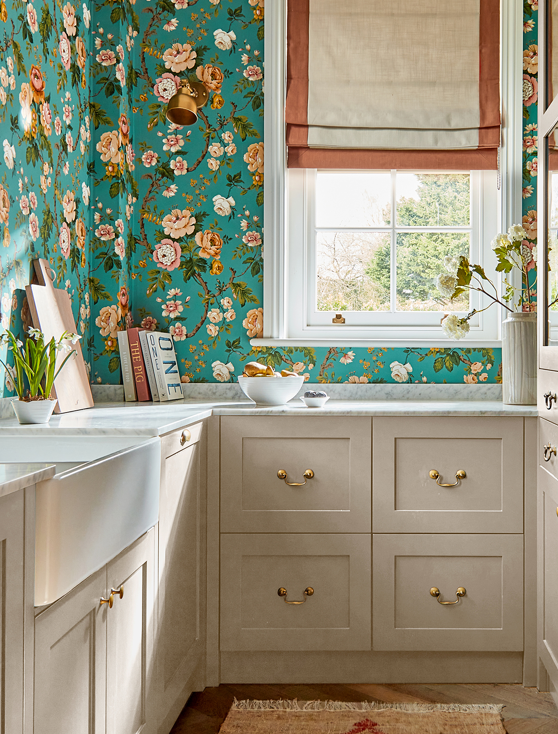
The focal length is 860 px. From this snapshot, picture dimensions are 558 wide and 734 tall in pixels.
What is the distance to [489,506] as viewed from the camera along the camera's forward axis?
105 inches

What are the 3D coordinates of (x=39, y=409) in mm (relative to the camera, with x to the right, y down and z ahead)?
(-592, 105, 2106)

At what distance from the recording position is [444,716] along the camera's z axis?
2429mm

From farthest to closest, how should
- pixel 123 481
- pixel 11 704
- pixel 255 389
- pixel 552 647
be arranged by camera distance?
1. pixel 255 389
2. pixel 552 647
3. pixel 123 481
4. pixel 11 704

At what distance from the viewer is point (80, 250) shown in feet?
9.54

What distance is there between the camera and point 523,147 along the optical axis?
3192 mm

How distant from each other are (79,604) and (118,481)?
0.74 feet

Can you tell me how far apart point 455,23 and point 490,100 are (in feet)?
1.00

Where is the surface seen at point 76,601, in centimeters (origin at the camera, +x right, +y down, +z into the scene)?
(-34, 39, 144)

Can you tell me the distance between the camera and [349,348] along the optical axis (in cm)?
317

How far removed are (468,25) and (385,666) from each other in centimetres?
225

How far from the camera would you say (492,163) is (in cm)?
320

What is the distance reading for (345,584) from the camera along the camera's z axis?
2.66m

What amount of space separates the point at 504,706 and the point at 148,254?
1.90m

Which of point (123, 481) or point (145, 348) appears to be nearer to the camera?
point (123, 481)

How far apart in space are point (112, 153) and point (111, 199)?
166 millimetres

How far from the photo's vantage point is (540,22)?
2.54 m

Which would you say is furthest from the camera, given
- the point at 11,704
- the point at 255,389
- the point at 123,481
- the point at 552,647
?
the point at 255,389

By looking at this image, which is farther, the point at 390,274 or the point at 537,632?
the point at 390,274

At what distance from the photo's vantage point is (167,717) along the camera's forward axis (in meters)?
2.19

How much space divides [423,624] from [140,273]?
5.14 ft

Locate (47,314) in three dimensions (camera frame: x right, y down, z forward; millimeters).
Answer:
(-689, -157, 2538)
